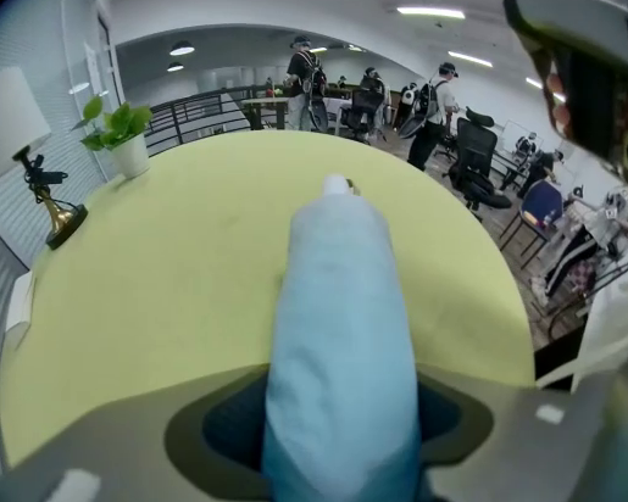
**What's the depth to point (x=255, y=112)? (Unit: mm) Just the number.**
3067

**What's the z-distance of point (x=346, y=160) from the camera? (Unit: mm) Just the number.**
396

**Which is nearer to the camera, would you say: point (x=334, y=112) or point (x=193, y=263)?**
point (x=193, y=263)

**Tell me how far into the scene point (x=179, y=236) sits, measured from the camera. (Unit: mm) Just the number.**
213

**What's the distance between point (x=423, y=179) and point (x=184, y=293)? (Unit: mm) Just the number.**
461

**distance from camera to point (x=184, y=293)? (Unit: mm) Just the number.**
157

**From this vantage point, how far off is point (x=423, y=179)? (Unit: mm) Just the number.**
359

